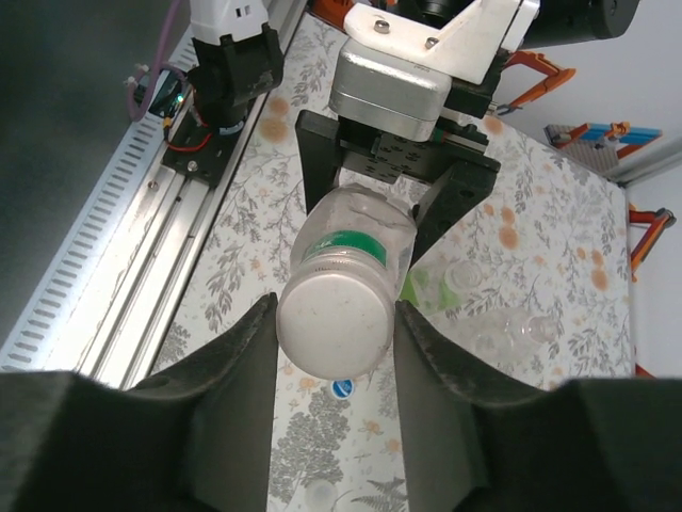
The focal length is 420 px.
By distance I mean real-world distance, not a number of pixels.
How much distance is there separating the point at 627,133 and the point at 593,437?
969mm

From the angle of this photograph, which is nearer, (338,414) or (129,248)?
(129,248)

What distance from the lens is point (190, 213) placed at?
1.635 ft

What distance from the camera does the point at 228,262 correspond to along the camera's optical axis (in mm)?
497

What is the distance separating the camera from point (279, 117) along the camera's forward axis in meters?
0.585

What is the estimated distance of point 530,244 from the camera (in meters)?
0.694

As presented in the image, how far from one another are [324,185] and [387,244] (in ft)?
0.204

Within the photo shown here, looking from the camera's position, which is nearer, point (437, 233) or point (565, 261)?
point (437, 233)

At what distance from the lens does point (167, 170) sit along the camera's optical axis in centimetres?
50.2

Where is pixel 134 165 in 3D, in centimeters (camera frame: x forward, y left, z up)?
(48.9, 24.5, 10.4)

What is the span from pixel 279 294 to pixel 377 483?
24.7 cm

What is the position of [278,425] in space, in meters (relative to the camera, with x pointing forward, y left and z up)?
(0.101, 0.016, -0.041)

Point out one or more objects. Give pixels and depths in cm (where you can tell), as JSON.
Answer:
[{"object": "clear bottle", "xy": [514, 324]}, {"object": "blue cap", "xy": [343, 388], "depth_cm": 49.6}, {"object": "green-tinted bottle", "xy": [428, 289]}]

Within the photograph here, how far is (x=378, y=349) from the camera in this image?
0.137 m

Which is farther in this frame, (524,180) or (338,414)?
(524,180)

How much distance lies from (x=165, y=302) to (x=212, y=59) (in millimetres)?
259

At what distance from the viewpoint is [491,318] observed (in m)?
0.616

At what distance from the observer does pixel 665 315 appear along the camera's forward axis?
72.2cm
